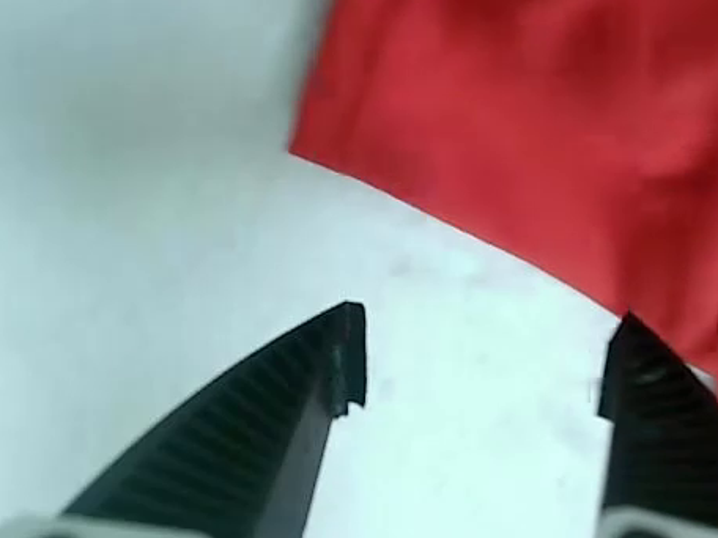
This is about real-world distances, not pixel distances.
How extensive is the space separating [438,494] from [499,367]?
0.05 m

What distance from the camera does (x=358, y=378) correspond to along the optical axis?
0.13 m

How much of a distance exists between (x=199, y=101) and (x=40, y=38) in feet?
0.12

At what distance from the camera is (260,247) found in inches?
6.96

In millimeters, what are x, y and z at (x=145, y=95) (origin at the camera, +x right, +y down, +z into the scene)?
(-48, -39, 162)

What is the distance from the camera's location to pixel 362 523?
0.705 ft

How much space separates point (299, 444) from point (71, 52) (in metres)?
0.11

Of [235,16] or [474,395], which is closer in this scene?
[235,16]

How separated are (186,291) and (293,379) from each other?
0.258 feet

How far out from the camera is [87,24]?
15.6 cm

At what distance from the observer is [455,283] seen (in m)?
0.18

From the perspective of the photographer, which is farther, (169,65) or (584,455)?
(584,455)

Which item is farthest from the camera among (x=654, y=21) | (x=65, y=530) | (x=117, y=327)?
(x=117, y=327)

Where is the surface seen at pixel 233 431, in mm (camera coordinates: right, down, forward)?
(-17, 22, 101)

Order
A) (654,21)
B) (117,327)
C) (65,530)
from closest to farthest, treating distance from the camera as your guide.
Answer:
(65,530) < (654,21) < (117,327)

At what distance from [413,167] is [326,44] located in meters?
0.03

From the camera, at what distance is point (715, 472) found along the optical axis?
0.279 feet

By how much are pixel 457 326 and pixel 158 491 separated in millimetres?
106

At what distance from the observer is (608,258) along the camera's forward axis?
6.84 inches

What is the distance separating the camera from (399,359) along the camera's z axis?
189 millimetres

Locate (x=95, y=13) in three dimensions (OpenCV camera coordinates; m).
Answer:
(-0.057, -0.055, 0.155)

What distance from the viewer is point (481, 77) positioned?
0.16 m
